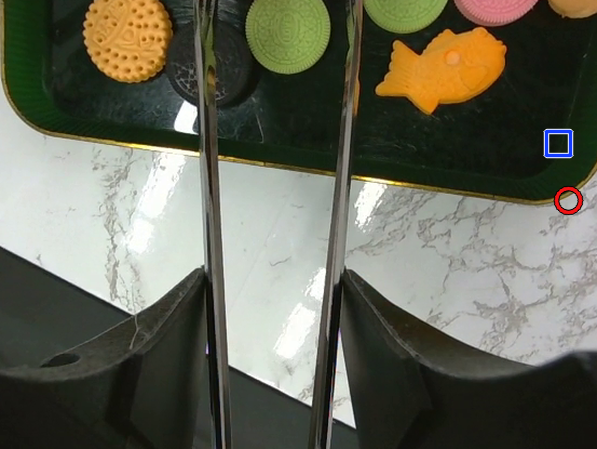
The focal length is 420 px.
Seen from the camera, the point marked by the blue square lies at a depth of 23.1cm.
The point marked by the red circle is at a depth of 24.2cm.
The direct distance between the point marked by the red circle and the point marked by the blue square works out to 3.4cm.
